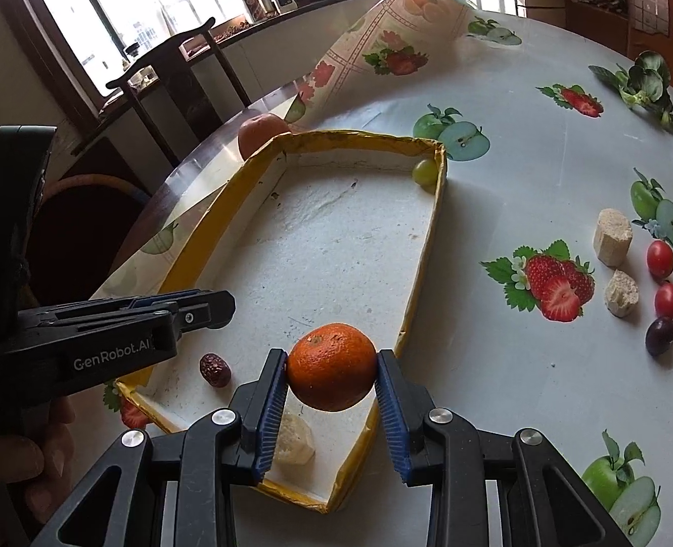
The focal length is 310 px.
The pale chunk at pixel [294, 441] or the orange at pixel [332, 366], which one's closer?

the orange

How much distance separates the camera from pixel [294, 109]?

39.0 cm

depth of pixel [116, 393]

23.3 cm

